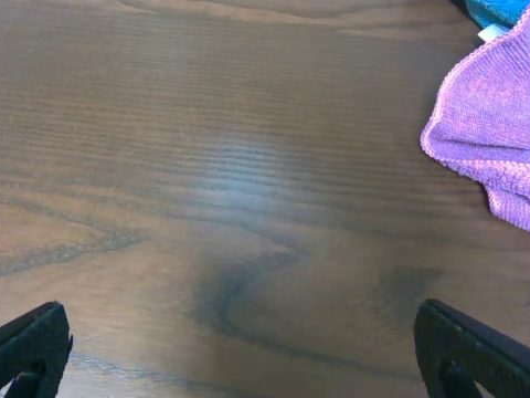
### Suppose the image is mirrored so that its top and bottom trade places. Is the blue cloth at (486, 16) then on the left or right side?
right

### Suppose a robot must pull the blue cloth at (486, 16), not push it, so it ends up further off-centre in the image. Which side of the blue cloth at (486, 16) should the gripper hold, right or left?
right

